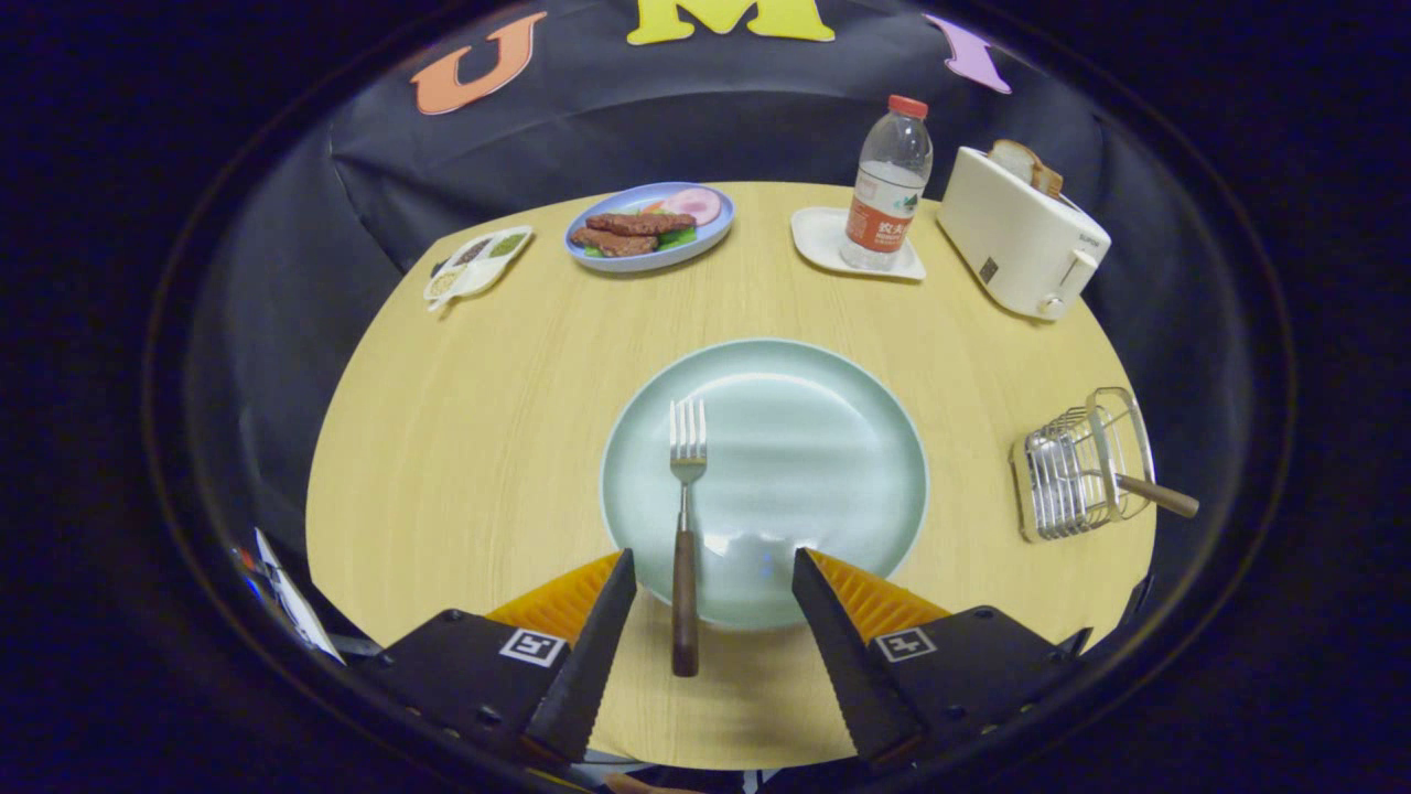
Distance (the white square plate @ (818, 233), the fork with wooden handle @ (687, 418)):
30.3 cm
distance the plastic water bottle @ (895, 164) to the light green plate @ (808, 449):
27.4 cm
